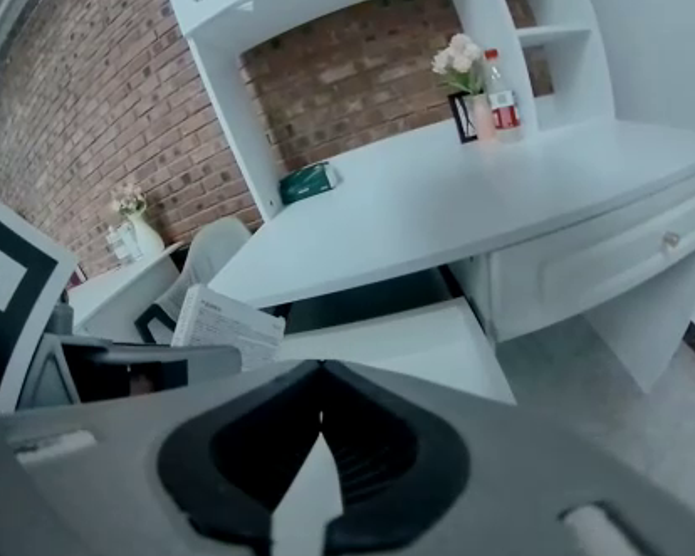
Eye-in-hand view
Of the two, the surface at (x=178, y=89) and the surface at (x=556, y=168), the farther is the surface at (x=178, y=89).
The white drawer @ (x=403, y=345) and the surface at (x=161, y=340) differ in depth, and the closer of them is the white drawer @ (x=403, y=345).
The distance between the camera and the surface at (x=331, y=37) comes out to 22.7 in.
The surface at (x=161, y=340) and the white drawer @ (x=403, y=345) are 32.8 in apart.
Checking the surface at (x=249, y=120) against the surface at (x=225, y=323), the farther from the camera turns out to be the surface at (x=249, y=120).
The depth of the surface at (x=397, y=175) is 23.0 in.
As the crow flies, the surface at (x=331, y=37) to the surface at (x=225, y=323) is 34.9 in.
